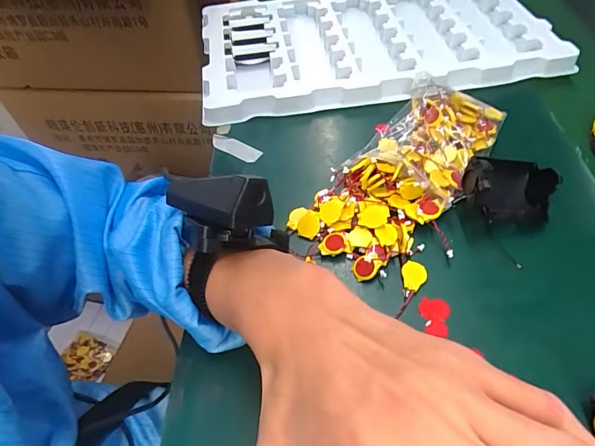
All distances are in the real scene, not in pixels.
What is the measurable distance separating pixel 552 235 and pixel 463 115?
5.52 inches

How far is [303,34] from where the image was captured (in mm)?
599

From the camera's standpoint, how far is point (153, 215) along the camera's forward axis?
0.922 ft

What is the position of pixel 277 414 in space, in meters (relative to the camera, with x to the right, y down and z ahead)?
(-0.009, 0.084, 0.174)

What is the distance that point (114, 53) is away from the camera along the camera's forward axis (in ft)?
2.579

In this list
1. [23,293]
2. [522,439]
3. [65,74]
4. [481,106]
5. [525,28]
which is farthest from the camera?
[65,74]

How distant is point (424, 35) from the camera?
0.529m

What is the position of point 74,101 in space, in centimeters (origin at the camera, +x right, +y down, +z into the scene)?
(-48.2, -26.3, 87.1)

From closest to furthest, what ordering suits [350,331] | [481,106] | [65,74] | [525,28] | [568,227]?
[350,331] → [568,227] → [481,106] → [525,28] → [65,74]

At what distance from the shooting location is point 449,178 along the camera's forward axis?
0.351 meters

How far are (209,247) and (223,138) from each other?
0.727 feet

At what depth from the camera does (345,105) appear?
1.475ft

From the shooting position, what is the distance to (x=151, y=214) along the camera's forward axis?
0.281 m

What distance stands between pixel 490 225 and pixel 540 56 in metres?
0.245

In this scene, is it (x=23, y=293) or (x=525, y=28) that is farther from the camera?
(x=525, y=28)

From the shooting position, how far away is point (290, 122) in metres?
0.447

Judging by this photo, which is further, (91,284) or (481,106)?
(481,106)

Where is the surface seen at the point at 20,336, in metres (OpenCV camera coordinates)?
(-0.194, 0.079, 0.283)

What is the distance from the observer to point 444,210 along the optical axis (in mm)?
341

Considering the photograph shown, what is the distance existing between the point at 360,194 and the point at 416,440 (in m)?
0.250

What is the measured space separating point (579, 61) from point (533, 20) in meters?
0.081

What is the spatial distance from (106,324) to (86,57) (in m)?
0.553
